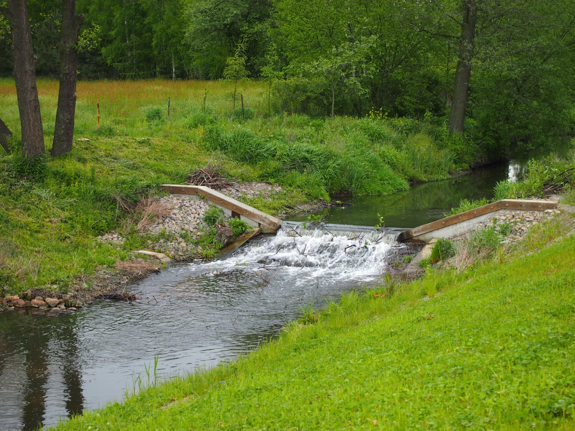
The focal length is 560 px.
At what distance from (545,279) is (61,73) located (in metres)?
14.1

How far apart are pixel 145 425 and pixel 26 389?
9.46 ft

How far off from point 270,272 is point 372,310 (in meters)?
4.49

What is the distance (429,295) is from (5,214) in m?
9.87

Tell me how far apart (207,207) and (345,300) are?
23.9 ft

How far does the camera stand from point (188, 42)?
159 ft

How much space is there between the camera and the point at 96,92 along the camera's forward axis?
30.6 m

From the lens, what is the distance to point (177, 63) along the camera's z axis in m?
55.2

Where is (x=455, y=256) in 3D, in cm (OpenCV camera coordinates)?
(338, 83, 1131)

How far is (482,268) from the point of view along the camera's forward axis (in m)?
9.73

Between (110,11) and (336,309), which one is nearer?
(336,309)

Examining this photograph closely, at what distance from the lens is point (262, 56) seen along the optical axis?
4466cm

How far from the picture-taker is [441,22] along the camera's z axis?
26.7m

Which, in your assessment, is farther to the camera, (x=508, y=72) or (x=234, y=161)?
(x=508, y=72)

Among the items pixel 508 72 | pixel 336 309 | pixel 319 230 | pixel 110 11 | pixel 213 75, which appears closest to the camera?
pixel 336 309

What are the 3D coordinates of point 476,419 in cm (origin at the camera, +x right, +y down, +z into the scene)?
(138, 149, 411)

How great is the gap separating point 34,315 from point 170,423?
6.16m

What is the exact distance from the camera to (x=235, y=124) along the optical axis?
23.3 meters

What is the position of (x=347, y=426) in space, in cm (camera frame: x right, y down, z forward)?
(47, 166, 442)

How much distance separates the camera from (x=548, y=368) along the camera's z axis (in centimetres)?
461

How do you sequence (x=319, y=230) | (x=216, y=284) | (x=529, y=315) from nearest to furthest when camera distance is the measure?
1. (x=529, y=315)
2. (x=216, y=284)
3. (x=319, y=230)

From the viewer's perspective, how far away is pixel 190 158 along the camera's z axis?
1948cm

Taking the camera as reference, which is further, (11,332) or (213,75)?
(213,75)
